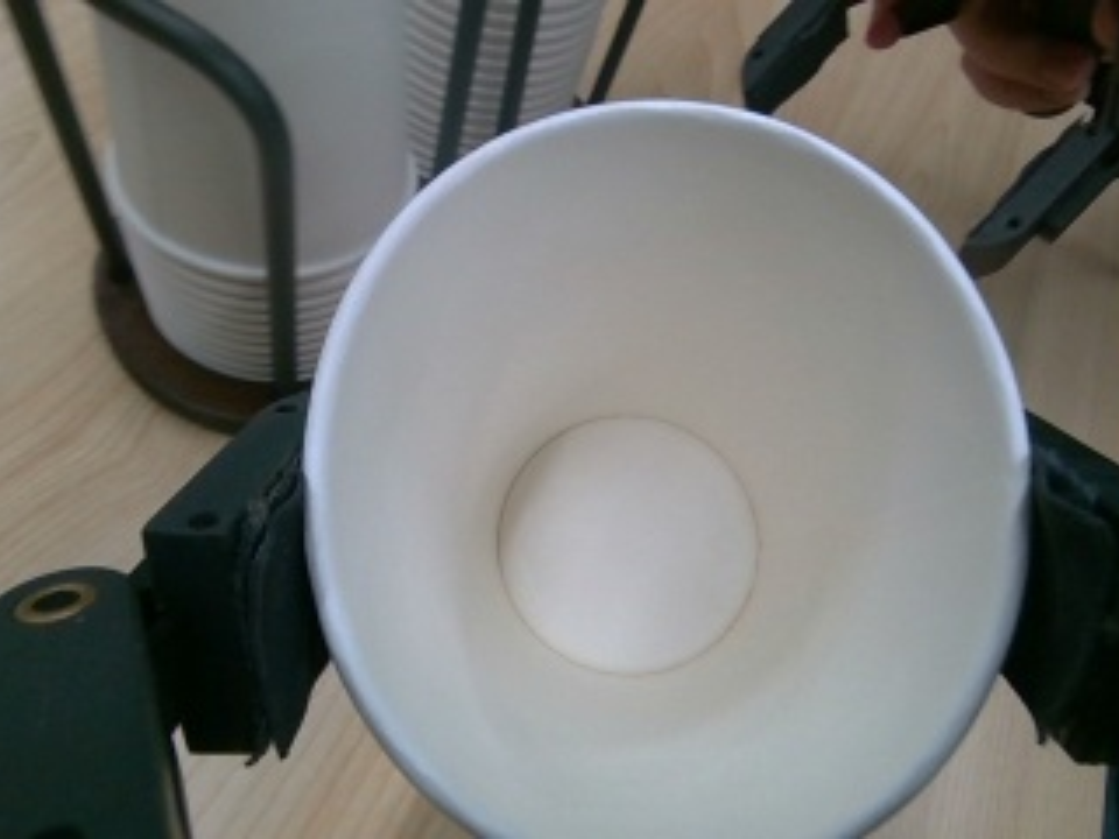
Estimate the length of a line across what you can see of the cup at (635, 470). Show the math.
Real size ≈ 7.4 cm
Edge pixels: (305, 470), (1026, 470)
Size in pixels = 1026 - 305 = 721 px
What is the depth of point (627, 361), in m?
0.116
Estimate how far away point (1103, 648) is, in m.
0.068
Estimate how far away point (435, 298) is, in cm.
8.6
